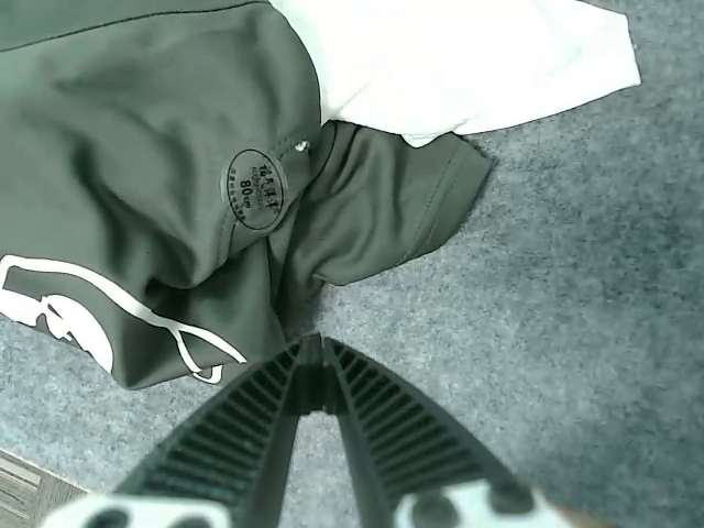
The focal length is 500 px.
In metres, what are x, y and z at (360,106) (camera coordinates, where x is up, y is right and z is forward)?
(0.068, 0.004, 0.214)

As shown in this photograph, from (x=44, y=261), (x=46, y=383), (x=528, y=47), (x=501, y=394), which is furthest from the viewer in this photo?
(x=46, y=383)

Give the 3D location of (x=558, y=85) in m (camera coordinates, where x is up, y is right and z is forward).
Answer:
(0.078, 0.090, 0.216)

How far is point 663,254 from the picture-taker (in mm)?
220

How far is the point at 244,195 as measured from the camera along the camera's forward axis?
193 millimetres

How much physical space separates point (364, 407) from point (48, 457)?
0.259m

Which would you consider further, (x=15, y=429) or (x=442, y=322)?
(x=15, y=429)

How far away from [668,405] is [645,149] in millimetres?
114

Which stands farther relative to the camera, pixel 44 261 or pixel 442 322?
pixel 442 322

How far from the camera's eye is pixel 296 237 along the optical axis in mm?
224

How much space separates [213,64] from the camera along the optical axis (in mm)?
187

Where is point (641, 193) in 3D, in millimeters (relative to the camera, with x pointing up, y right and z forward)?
(32, 129, 221)

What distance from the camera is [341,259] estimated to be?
0.229 meters

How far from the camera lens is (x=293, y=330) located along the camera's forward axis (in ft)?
0.821

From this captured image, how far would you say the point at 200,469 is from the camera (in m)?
0.087

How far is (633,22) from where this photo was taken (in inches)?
8.66

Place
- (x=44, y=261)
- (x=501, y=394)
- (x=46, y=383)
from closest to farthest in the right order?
(x=44, y=261)
(x=501, y=394)
(x=46, y=383)

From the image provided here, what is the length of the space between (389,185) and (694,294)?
0.142 meters

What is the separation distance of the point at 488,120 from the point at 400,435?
0.560ft

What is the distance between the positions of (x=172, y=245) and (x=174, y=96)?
0.187 feet

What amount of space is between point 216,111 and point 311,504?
194 millimetres

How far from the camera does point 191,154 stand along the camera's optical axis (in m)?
0.189

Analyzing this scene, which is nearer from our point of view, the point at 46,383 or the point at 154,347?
the point at 154,347
